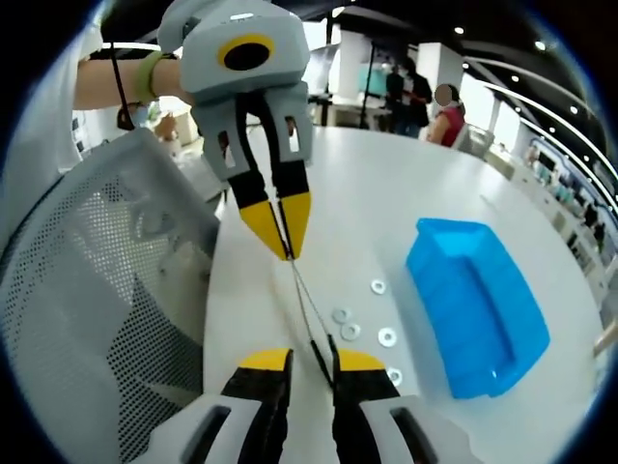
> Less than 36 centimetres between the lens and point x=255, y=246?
Yes.
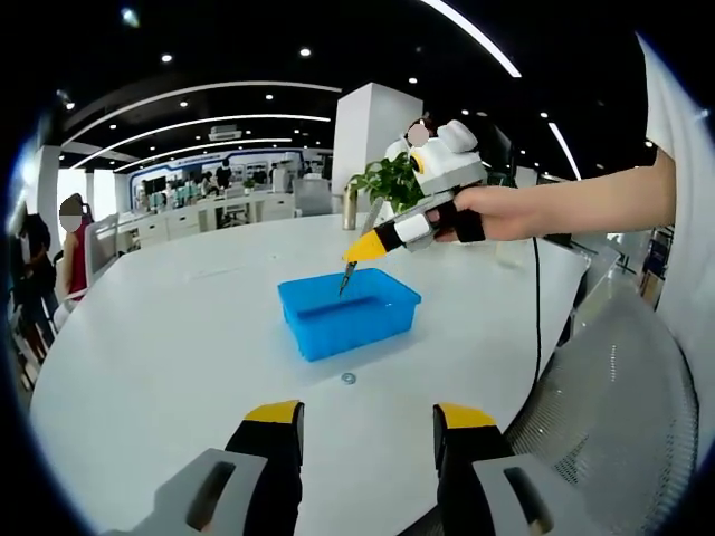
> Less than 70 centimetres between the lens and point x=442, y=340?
Yes.
